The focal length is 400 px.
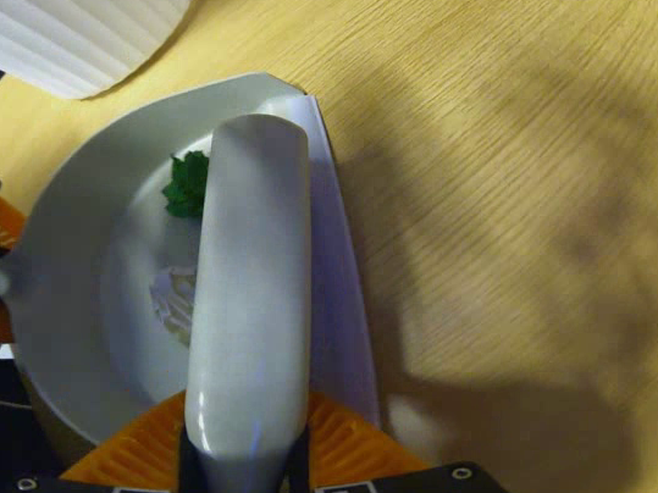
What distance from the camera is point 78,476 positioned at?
7.0 centimetres

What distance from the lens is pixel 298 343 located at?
0.112 m

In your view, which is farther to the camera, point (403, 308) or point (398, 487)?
point (403, 308)

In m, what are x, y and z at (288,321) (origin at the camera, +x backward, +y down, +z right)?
(-0.111, 0.025, -0.011)

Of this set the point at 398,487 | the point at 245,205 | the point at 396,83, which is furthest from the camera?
the point at 396,83

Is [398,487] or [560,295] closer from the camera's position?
[398,487]

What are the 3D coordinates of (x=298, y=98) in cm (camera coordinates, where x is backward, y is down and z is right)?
(-18.2, -8.3, -1.2)

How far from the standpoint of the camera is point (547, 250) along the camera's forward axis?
14.2 cm

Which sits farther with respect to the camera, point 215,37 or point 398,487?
point 215,37

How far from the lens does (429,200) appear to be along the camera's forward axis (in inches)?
6.23

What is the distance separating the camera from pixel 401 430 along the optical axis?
0.471ft

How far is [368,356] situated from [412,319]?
0.024m

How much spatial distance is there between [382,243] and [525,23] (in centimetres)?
15.5

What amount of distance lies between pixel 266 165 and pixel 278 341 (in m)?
0.062

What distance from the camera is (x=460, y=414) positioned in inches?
5.45

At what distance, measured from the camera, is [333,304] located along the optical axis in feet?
0.513

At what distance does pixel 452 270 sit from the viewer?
15.1 centimetres

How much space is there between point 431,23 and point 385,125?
0.076 meters

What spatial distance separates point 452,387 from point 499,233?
0.230ft

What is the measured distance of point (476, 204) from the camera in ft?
0.500

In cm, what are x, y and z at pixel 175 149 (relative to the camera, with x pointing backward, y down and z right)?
(-19.8, -6.1, -8.4)

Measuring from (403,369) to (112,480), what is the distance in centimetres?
11.3

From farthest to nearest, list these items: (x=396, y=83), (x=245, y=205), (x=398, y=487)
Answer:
1. (x=396, y=83)
2. (x=245, y=205)
3. (x=398, y=487)
